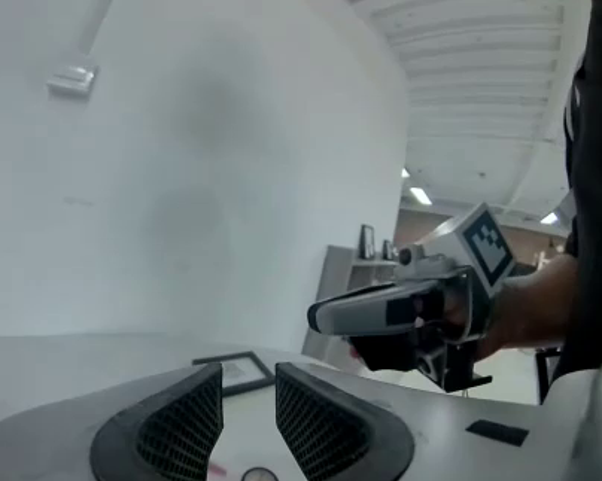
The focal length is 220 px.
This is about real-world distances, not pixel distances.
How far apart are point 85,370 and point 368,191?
4.708 feet

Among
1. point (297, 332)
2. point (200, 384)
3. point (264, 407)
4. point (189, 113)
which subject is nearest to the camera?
point (200, 384)

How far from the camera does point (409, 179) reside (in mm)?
3985

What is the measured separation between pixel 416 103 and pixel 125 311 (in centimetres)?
280.4

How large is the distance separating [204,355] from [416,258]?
18.67 inches

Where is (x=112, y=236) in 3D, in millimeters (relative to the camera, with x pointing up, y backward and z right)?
(16, -387, -411)

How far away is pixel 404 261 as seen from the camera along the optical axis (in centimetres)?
23.6

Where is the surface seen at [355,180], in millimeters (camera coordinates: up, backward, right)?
(307, -1183, 286)

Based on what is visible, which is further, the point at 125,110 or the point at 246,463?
the point at 125,110

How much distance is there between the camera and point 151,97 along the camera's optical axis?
40.1 cm

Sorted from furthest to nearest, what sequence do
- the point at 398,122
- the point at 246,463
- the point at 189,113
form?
the point at 398,122 > the point at 189,113 > the point at 246,463

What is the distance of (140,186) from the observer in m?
0.423

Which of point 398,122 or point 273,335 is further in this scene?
point 398,122

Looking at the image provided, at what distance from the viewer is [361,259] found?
123.4 centimetres

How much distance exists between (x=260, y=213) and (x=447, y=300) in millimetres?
613

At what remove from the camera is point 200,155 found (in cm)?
52.7

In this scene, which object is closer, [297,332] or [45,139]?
[45,139]

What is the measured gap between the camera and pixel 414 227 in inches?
196.83

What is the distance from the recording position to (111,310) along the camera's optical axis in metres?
0.397

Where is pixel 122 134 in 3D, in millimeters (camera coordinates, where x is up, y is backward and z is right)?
(245, -371, -374)

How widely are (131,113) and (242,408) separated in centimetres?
65.6

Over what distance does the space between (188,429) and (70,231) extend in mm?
502

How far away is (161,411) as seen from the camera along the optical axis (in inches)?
2.16
